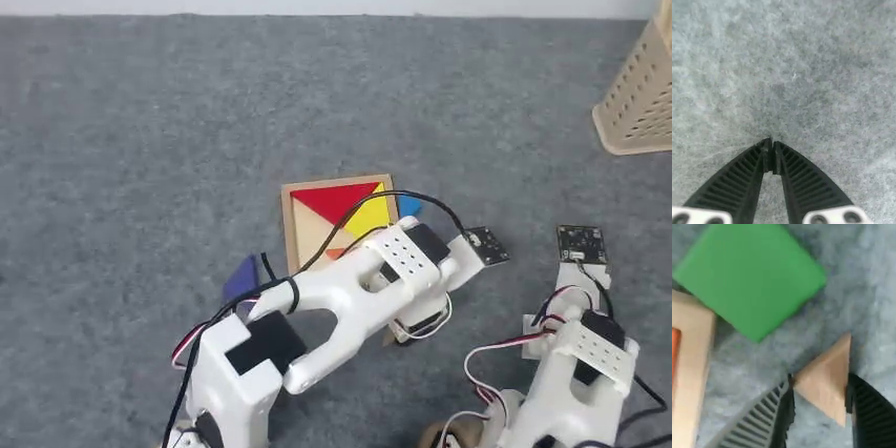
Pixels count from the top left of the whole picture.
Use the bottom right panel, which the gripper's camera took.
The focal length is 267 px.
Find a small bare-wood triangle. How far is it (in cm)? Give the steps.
Location: (826, 374)
Edge pixels: (794, 376), (847, 380)
Apparent size = √((847 − 794)² + (380 − 376)²) = 53 px
Physical size ≈ 2.3 cm
Depth = focal length × physical size ÷ apparent size = 267 × 2.3 ÷ 53 = 11.6 cm
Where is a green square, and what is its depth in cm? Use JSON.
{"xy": [751, 271], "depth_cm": 8.2}
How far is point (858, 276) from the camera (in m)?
0.093
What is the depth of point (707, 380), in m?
0.117
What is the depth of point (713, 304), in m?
0.089
